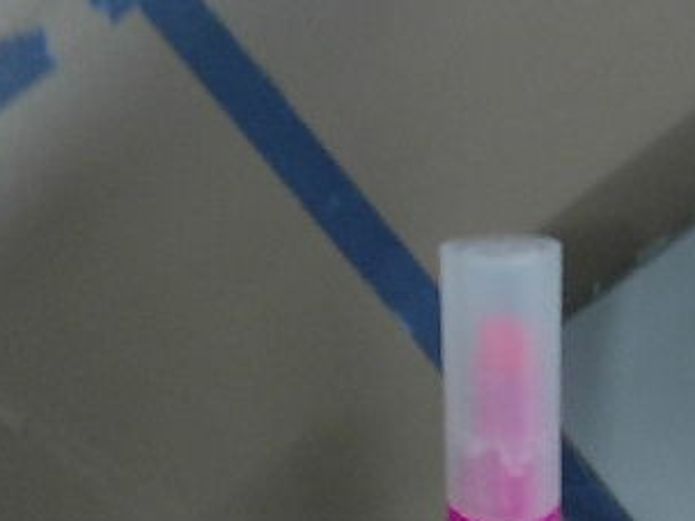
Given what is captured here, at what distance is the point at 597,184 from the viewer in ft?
0.651

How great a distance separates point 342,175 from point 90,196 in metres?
0.047

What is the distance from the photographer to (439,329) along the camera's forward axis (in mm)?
203

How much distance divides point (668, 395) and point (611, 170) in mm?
44

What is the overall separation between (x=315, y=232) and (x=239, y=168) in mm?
18

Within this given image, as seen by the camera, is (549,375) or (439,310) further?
(439,310)

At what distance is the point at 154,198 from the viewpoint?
0.201 m

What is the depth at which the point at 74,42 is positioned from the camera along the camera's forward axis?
0.197 metres

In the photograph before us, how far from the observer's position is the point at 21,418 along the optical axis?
0.680 feet

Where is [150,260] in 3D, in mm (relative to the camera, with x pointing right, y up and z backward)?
(-37, 0, -202)

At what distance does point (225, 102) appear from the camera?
0.198 metres

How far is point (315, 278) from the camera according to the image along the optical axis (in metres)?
0.202

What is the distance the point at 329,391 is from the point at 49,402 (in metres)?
0.053

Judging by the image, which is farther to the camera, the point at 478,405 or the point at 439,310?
the point at 439,310

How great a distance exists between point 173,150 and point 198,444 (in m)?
0.056

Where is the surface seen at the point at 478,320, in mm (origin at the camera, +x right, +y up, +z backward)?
(17, -8, -141)

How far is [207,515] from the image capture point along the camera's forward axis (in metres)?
0.209

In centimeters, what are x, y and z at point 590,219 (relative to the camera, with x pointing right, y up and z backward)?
(4.6, 0.8, -19.9)

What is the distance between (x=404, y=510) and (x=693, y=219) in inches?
3.13

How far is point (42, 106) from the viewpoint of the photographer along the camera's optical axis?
198 mm

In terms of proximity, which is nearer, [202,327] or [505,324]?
[505,324]
